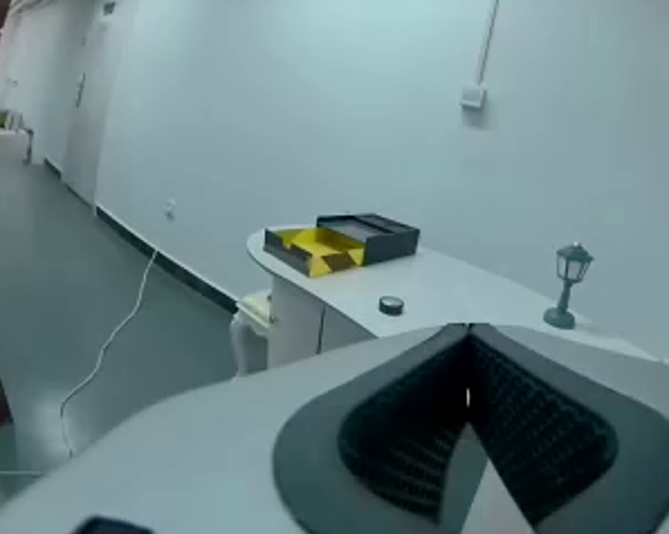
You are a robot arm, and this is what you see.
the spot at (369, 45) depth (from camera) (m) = 1.31
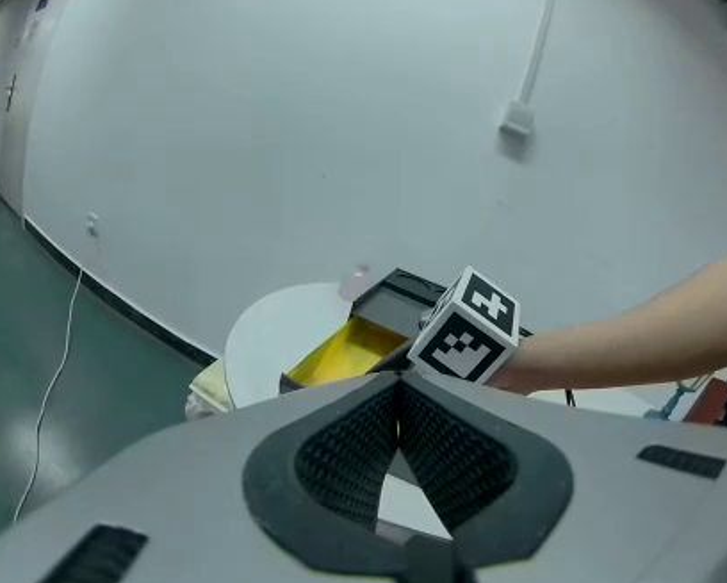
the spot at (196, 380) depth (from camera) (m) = 0.68
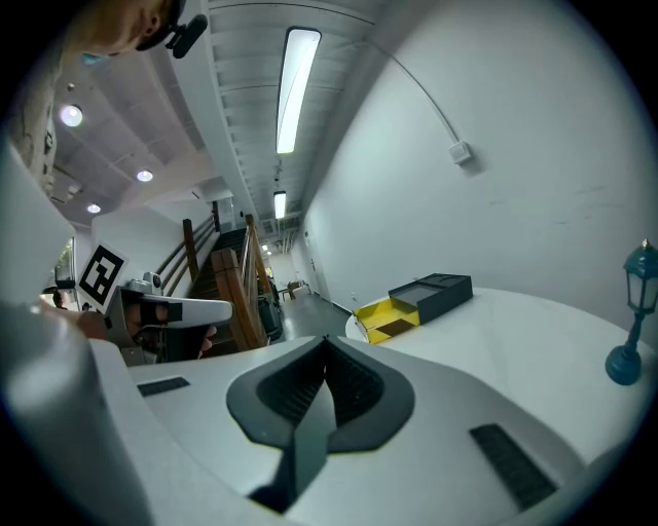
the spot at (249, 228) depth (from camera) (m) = 2.87
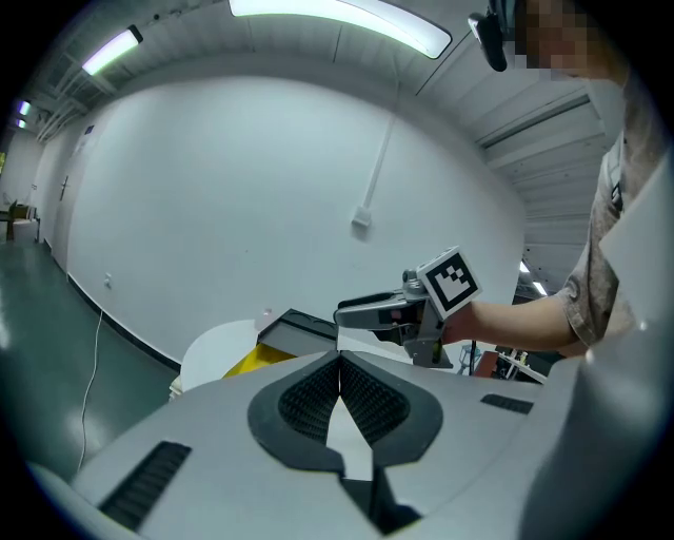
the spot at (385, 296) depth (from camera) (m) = 0.25
